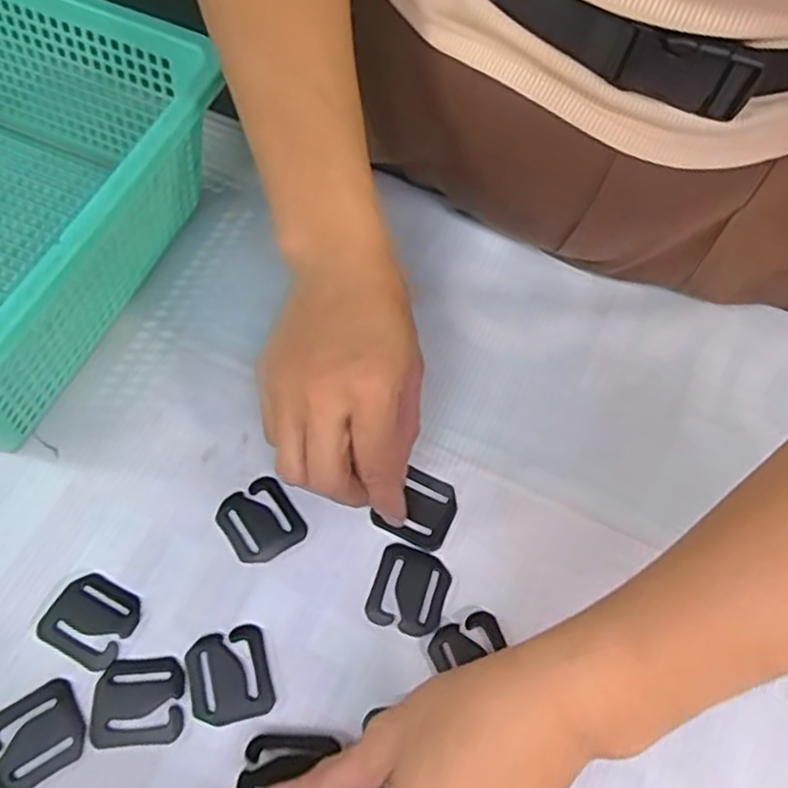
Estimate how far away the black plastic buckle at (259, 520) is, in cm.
34.7
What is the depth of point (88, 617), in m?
0.320
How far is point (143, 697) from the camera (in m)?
0.304
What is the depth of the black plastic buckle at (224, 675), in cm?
31.3
